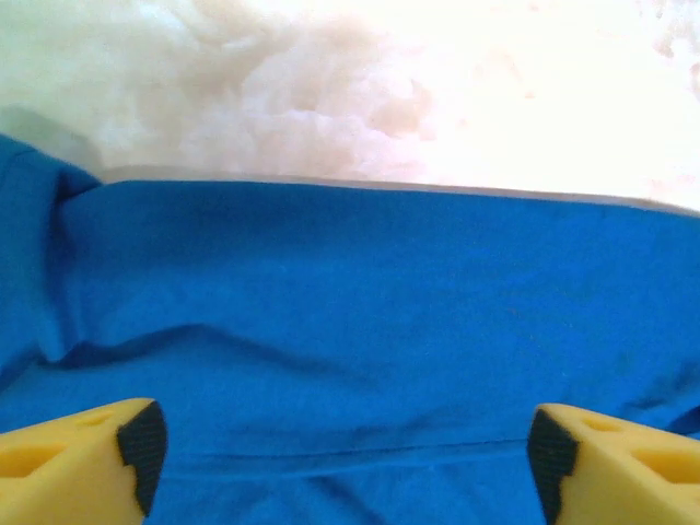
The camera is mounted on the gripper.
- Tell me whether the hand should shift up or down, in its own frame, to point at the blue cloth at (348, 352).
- down
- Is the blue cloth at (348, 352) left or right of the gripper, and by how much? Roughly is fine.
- 1 mm to the right
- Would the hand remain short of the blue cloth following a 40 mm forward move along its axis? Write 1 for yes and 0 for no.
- 1
